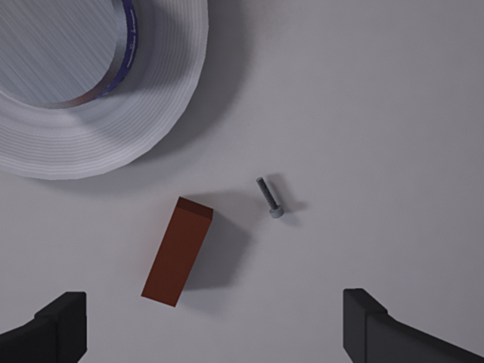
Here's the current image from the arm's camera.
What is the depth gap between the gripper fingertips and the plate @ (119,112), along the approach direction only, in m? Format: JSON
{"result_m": 0.111}
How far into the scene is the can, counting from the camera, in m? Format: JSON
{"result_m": 0.204}
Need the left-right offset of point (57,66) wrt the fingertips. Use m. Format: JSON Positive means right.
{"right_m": -0.084}
